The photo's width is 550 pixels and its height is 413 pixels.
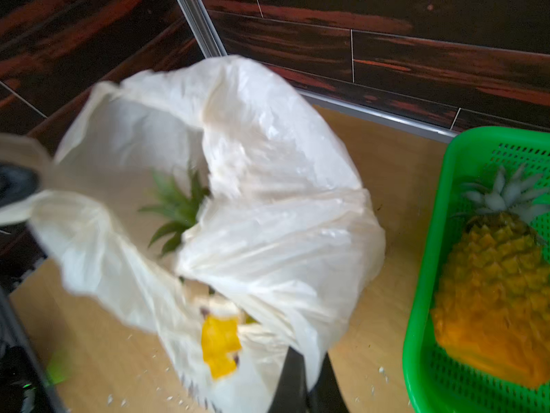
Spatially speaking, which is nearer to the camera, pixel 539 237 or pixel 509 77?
pixel 539 237

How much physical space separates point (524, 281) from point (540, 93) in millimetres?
294

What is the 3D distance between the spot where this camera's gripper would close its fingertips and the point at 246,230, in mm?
48

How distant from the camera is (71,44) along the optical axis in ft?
1.762

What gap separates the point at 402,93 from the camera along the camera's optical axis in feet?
1.475

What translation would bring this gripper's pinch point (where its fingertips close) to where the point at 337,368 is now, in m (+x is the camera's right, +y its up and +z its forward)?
(0.075, -0.157, 0.216)

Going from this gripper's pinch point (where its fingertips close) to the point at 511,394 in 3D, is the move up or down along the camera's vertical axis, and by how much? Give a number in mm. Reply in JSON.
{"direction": "down", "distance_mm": 155}

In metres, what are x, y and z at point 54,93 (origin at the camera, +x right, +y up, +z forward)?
(-0.469, 0.225, 0.549)

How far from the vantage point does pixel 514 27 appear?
27.5 cm

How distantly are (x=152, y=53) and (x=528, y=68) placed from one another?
79.6cm

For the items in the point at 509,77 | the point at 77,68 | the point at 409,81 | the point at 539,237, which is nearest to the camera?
the point at 539,237

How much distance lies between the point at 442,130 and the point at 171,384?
2.088 ft

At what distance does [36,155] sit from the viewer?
0.161 meters

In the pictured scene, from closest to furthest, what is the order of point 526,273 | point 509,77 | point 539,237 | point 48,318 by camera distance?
1. point 526,273
2. point 539,237
3. point 509,77
4. point 48,318

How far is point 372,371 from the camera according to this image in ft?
0.971

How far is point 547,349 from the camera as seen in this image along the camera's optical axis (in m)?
0.186

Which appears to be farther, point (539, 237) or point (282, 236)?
point (539, 237)

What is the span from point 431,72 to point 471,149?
0.164 meters

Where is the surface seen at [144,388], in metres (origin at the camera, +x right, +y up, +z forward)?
(-0.196, -0.258, 0.379)

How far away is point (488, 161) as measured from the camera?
12.25 inches

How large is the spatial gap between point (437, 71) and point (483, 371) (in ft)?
1.406

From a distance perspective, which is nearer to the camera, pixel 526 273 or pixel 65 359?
pixel 526 273

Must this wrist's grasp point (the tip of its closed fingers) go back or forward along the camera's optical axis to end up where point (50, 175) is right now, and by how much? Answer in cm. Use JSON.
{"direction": "forward", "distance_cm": 6.8}

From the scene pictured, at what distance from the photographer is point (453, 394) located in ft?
0.845

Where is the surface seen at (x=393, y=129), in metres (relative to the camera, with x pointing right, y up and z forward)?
(0.256, 0.155, 0.470)

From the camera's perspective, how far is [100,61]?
1.905ft

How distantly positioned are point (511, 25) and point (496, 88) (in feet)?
0.294
